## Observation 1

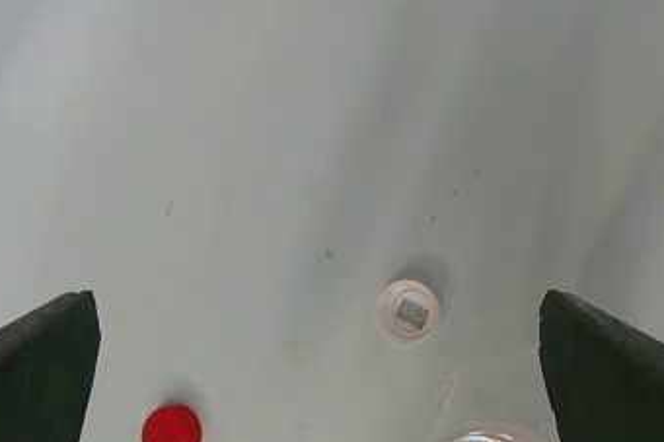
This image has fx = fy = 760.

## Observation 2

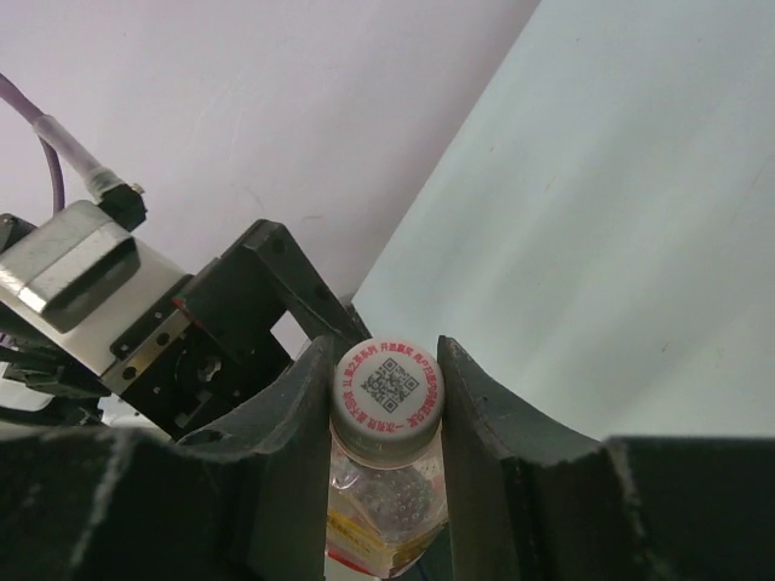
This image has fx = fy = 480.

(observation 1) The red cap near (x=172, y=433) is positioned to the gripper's left.
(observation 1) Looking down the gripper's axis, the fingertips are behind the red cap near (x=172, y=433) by 87 mm.
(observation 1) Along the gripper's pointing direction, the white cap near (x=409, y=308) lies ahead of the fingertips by 121 mm.
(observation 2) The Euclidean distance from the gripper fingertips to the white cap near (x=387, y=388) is 29 mm.
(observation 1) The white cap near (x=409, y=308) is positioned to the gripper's right.
